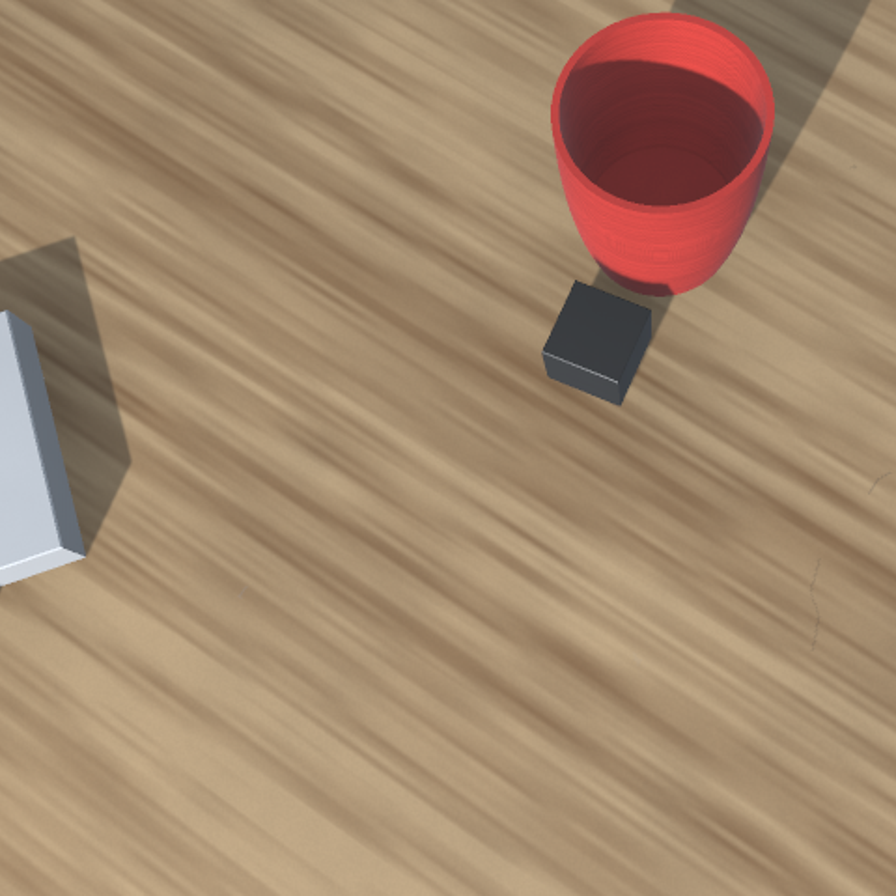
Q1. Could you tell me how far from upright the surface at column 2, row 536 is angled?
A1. 90°

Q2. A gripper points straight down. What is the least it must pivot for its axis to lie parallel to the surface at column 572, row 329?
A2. 90°

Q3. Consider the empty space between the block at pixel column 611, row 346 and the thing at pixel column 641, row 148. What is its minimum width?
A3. 7 millimetres

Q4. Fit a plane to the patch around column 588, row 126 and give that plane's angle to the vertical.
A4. 4°

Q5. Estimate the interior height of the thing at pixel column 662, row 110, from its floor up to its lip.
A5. 58 millimetres

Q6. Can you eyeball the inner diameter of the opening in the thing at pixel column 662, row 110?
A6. 49 millimetres

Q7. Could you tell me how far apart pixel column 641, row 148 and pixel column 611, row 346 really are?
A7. 66 millimetres

